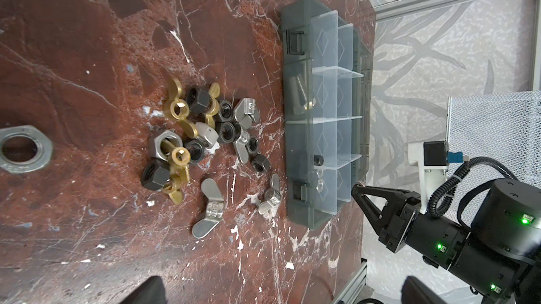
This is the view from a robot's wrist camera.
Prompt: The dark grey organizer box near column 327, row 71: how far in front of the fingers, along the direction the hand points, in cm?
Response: 31.0 cm from the fingertips.

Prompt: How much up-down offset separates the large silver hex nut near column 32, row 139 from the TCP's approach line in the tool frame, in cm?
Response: Roughly 3.6 cm up.

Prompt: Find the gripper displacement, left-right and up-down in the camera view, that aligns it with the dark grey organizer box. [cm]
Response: 6.5 cm right and 3.6 cm up, roughly.

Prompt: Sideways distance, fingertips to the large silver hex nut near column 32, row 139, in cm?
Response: For the large silver hex nut near column 32, row 139: 14.5 cm left.

